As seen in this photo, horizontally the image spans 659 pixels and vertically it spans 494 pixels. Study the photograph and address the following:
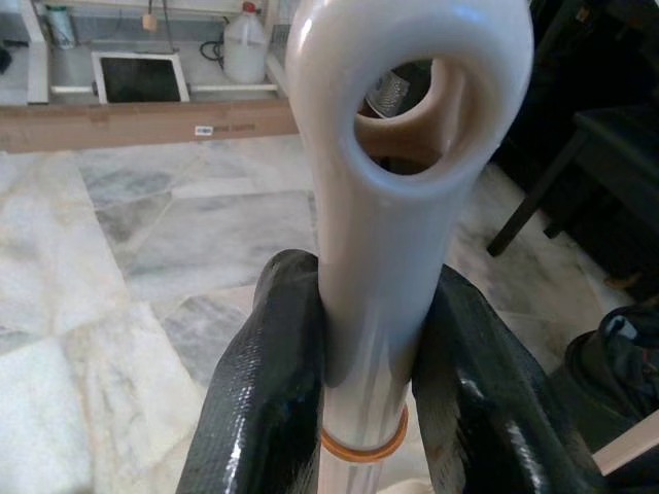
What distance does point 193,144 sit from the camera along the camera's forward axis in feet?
3.970

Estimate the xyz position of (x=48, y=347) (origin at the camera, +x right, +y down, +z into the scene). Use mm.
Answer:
(-527, 192, 772)

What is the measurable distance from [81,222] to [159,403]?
1.554ft

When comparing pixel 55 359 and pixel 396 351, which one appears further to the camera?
pixel 55 359

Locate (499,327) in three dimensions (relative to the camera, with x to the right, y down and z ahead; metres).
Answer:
(0.027, 0.014, 0.068)

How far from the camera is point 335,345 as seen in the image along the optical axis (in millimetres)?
78

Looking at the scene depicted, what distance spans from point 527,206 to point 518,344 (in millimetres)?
1089

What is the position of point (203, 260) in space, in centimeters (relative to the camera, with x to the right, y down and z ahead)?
(-29.7, 3.8, 96.0)

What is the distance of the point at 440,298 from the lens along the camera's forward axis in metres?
0.075

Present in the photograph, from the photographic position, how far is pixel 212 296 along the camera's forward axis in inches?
35.62

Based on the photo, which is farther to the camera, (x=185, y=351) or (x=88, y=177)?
(x=88, y=177)

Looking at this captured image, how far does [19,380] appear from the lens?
0.728 m

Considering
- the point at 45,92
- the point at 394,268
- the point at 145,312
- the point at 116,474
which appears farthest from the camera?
the point at 45,92

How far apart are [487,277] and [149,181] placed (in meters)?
0.919

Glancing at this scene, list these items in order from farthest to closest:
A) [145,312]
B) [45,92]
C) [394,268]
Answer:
[45,92] → [145,312] → [394,268]

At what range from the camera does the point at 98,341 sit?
2.620 ft

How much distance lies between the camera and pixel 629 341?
71.0 centimetres

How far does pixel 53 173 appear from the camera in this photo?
3.381 ft

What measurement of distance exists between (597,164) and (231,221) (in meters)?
0.842

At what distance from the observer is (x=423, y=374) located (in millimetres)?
74

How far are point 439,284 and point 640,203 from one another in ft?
3.202

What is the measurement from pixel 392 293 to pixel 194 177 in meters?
1.139

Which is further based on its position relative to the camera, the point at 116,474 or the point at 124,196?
the point at 124,196
